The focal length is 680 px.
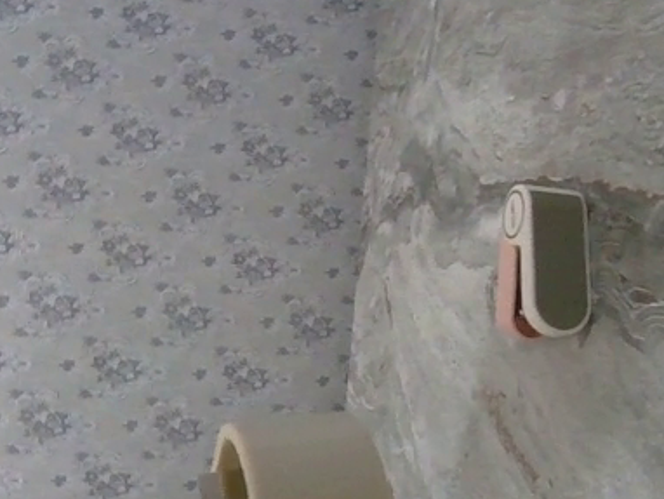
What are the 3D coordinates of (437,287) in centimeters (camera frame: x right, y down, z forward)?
(6.9, 2.6, 44.9)

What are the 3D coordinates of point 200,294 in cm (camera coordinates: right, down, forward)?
(-13.4, 4.7, 69.5)

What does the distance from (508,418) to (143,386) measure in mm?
446

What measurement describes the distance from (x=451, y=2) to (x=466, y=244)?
7.15 inches

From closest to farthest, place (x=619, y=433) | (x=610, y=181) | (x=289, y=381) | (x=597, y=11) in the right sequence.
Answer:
(x=619, y=433), (x=610, y=181), (x=597, y=11), (x=289, y=381)

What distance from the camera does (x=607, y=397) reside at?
0.256 metres

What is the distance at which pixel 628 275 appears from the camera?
25.4cm

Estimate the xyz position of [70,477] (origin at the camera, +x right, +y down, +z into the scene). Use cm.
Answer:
(-26.0, 22.6, 65.6)

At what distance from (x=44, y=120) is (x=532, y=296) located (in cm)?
56.0

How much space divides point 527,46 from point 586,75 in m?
0.068

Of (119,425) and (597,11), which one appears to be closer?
(597,11)

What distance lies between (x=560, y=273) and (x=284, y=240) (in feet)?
1.522

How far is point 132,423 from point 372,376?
0.863 ft

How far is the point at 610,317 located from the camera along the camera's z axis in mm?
260

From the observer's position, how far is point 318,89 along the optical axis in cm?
73.4

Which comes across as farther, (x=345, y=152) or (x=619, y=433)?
(x=345, y=152)

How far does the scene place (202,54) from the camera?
71.1cm

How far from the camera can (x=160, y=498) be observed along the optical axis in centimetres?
67.1

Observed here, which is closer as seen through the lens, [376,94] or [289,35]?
[376,94]

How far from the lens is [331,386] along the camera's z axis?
2.338 feet

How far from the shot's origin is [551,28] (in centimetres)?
33.5

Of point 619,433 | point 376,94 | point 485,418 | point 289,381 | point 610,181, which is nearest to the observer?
point 619,433

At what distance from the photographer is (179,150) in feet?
2.298
